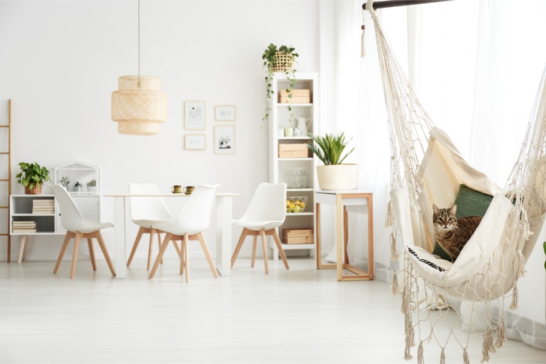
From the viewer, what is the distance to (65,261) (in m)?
6.15

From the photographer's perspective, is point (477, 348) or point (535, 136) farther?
point (477, 348)

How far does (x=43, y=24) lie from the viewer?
20.7 feet

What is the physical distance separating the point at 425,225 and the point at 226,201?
8.96 feet

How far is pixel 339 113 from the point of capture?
251 inches

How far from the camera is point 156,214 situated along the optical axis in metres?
5.99

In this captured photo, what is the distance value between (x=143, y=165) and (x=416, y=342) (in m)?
4.13

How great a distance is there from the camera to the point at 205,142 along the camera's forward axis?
21.4ft

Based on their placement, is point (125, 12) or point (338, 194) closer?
point (338, 194)

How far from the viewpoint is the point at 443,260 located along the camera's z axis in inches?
97.7

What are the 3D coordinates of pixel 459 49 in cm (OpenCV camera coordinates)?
(123, -87, 380)

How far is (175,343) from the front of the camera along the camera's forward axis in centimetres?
305

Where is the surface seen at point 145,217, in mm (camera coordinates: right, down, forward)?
(-1310, 368, 5918)

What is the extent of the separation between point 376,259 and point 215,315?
2.02 m

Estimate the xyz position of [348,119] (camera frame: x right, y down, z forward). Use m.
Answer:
(0.80, -0.67, 6.10)

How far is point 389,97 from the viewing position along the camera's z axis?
2.70 metres

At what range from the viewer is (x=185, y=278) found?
491 centimetres

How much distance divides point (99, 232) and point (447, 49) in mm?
3367

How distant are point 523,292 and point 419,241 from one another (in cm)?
89

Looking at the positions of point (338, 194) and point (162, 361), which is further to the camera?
point (338, 194)

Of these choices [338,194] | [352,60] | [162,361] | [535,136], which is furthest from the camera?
[352,60]

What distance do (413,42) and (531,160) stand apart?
234 cm

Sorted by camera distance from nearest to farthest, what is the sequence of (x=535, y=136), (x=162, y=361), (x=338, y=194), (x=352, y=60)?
(x=535, y=136) < (x=162, y=361) < (x=338, y=194) < (x=352, y=60)
